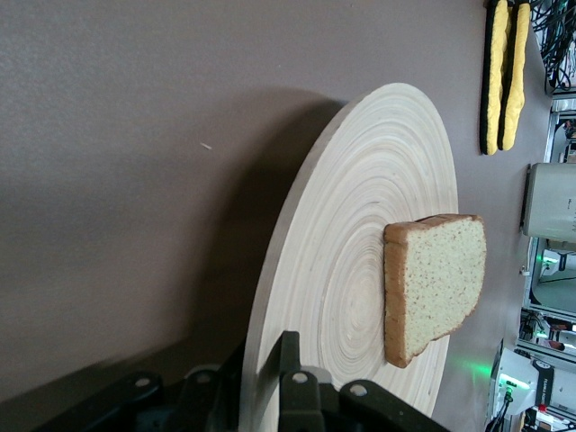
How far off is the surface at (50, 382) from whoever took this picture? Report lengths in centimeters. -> about 11 centimeters
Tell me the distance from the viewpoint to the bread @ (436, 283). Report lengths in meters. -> about 0.30 meters
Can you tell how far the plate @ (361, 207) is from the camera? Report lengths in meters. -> about 0.23 meters
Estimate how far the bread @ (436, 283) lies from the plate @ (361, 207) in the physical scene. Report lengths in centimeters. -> about 12 centimeters
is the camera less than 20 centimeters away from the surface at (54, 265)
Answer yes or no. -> yes
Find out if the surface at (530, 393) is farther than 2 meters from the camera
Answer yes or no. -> no
